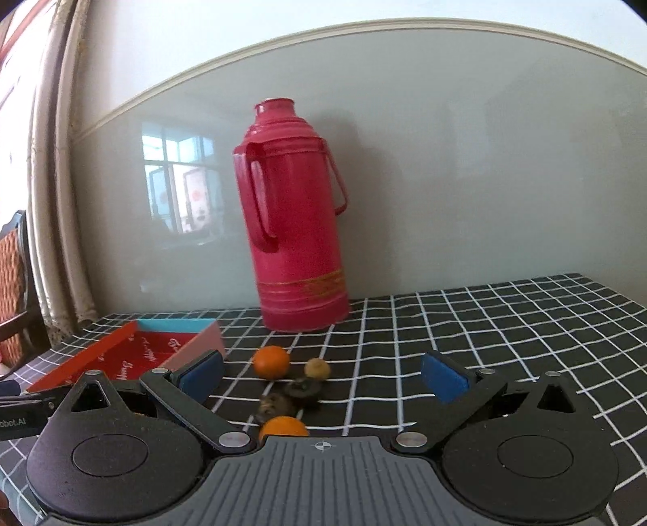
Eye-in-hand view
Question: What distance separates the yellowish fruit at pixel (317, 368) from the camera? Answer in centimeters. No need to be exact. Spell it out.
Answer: Thirty-one centimetres

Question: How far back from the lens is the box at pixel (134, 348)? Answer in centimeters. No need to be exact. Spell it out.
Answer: Forty-one centimetres

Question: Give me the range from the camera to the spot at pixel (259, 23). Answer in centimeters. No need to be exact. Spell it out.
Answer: Forty-nine centimetres

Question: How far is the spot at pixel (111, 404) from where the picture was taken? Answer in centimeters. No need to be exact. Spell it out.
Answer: Six centimetres

